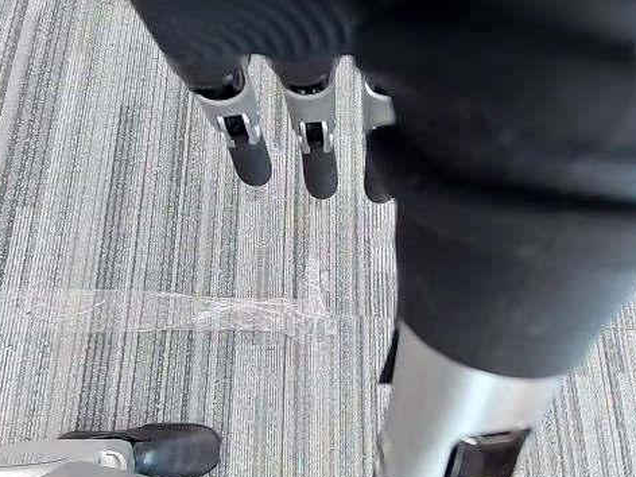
In this image, the depth of the spot at pixel column 8, row 204 is roughly 57.3 centimetres.
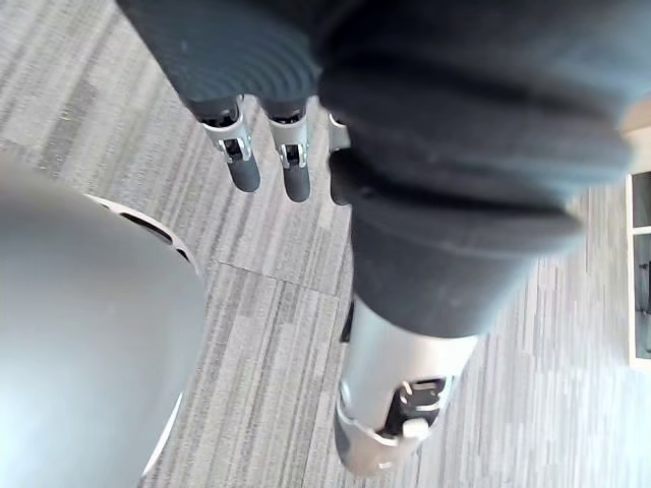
In this image, the depth of the spot at pixel column 126, row 413 is roughly 13.5 centimetres.
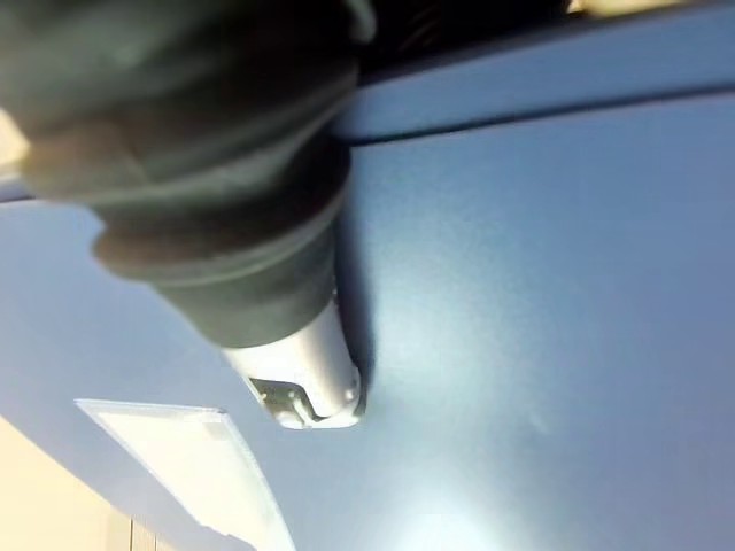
In this image, the depth of the spot at pixel column 291, row 379 is roughly 7.8 centimetres.
